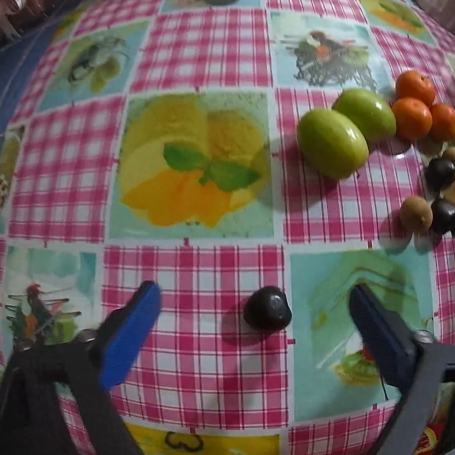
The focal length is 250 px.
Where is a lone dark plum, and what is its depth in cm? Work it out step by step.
Position in the image: (267, 309)
Edge pixels: (243, 319), (288, 302)
Apparent size = √((288 - 243)² + (319 - 302)²) = 48 px
True size ≈ 2.7 cm
Depth = focal length · true size / apparent size = 250 · 2.7 / 48 = 14.1 cm
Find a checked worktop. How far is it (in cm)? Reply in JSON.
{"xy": [208, 47], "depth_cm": 19.5}
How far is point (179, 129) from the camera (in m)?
0.175
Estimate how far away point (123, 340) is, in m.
0.068
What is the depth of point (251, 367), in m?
0.135
